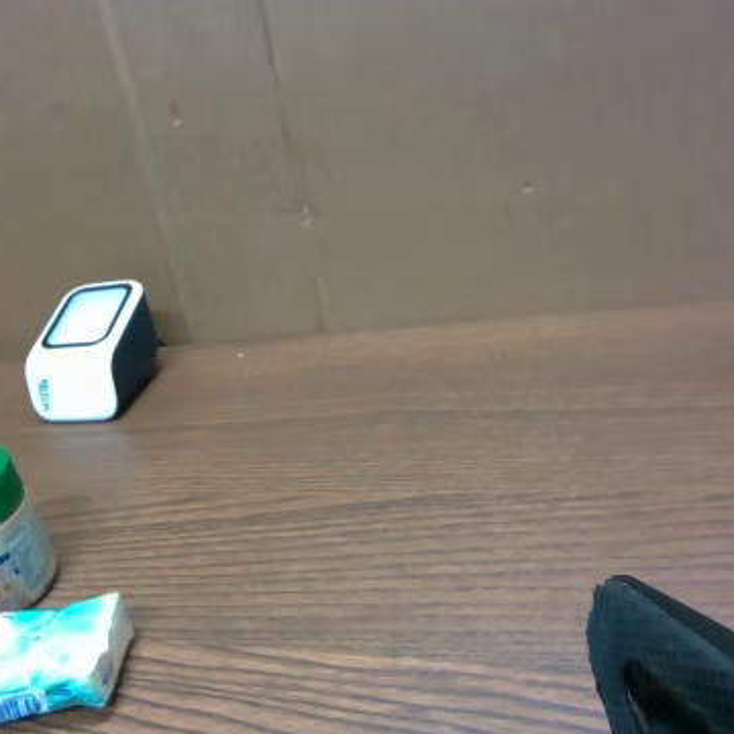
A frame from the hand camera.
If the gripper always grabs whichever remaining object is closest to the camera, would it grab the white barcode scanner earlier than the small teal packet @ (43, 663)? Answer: No
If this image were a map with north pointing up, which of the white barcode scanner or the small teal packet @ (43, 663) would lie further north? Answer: The white barcode scanner
